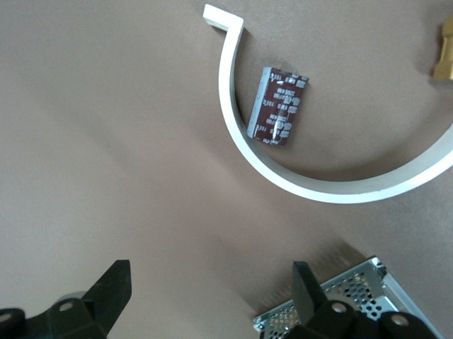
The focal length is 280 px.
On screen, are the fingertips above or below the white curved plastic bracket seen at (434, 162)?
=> In the photo, the fingertips are below the white curved plastic bracket seen at (434, 162).
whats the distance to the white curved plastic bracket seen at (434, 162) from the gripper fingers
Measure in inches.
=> It measures 6.0 inches.
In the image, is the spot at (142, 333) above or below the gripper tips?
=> The spot at (142, 333) appears below the gripper tips in the image.
